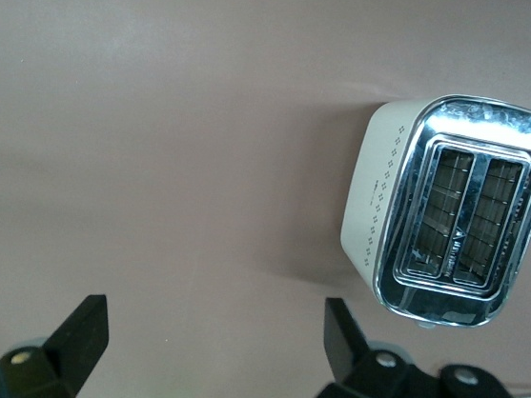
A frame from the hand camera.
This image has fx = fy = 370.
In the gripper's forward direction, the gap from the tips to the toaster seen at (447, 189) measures 23.9 centimetres.
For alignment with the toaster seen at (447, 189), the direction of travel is right.
